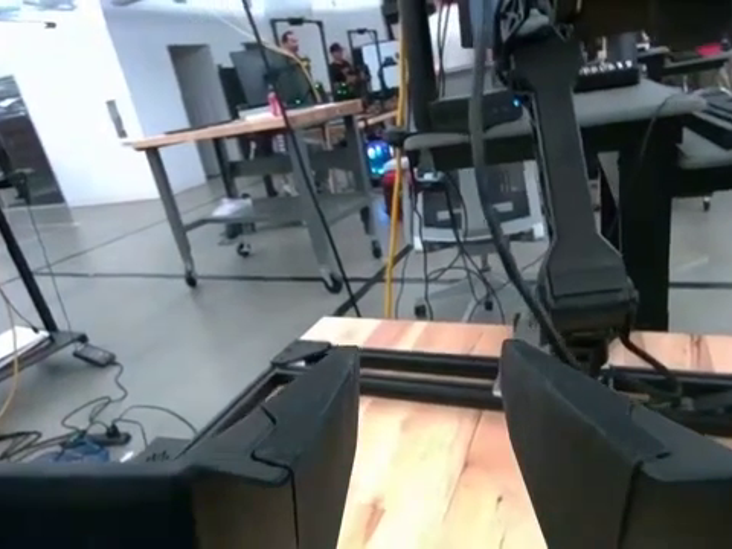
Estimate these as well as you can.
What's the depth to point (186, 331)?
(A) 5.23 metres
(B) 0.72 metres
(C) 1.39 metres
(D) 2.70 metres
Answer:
(D) 2.70 metres
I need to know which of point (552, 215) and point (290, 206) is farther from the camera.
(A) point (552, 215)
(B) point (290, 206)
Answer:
(B) point (290, 206)
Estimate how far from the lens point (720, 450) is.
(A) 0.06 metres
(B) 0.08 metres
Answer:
(A) 0.06 metres
